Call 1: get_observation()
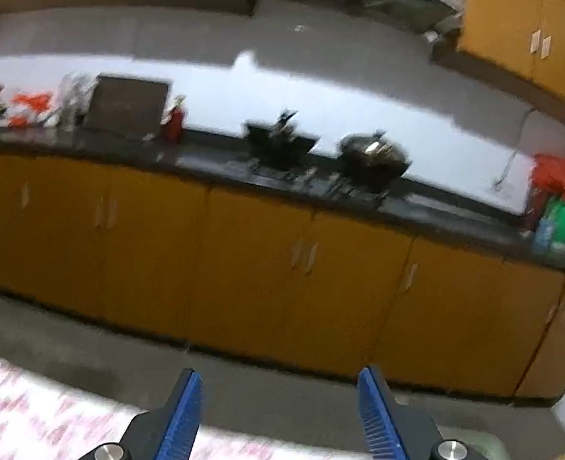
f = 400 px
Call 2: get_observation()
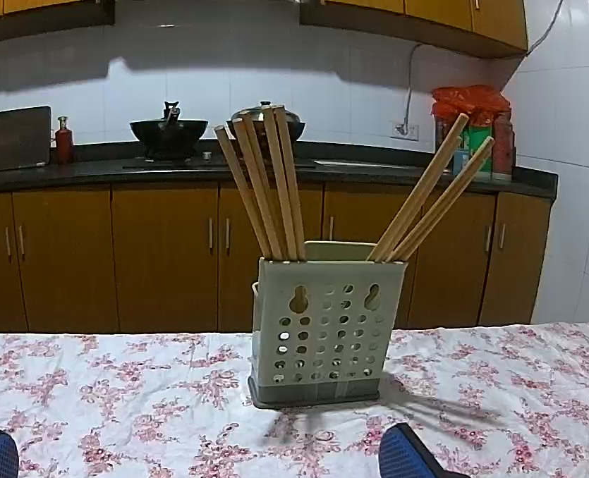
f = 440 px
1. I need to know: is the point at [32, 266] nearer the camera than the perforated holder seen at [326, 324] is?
no
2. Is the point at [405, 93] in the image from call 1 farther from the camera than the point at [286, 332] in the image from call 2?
yes
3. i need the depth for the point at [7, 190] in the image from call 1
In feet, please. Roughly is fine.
5 feet
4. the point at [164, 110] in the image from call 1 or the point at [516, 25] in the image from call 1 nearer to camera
the point at [516, 25] in the image from call 1
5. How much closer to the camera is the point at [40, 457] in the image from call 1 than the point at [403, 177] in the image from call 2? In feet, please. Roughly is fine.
4 feet
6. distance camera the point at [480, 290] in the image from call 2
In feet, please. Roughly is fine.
6 feet
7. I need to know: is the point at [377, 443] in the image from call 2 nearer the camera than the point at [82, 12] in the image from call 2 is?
yes
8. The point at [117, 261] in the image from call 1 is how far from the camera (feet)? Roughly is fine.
5 feet
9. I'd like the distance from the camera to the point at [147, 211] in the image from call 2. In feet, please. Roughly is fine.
5 feet
